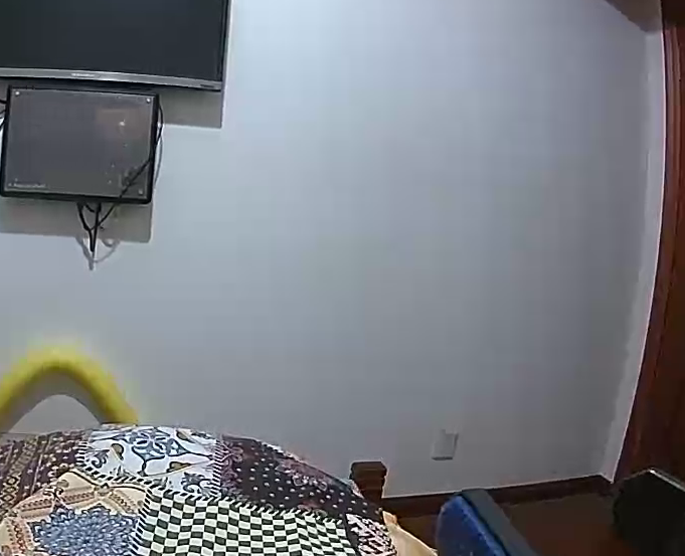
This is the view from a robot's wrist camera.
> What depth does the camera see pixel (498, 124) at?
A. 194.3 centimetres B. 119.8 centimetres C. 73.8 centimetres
A
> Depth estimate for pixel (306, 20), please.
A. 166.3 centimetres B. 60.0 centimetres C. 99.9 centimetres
A
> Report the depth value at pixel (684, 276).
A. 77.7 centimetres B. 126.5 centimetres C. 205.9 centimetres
C
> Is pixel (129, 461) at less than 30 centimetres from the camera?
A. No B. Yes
A
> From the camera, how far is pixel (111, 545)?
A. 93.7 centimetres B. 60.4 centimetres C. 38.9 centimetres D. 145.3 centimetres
B
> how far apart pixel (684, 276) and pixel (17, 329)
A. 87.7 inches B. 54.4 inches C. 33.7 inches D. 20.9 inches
A
